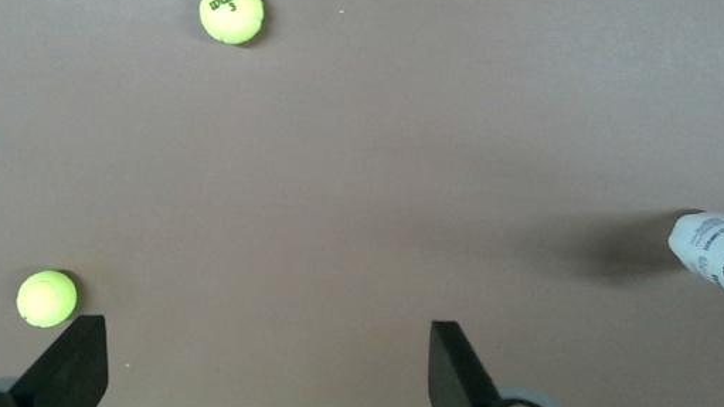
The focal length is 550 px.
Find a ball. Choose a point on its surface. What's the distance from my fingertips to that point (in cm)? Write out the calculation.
Where the fingertips would meet: pixel (268, 351), depth ≈ 16.4 cm
Ball: pixel (231, 10), depth ≈ 58.5 cm
Forward = object depth − fingertip depth = 58.5 − 16.4 = 42.1 cm
Right of the fingertips ≈ -6.6 cm
Down from the fingertips ≈ -20.4 cm
Straight-line distance = √(forward² + right² + down²) = √(42.1² + (-6.6)² + (-20.4)²) = 47.2 cm
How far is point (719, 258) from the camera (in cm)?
55.8
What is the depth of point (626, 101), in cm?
63.2
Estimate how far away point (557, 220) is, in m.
0.660
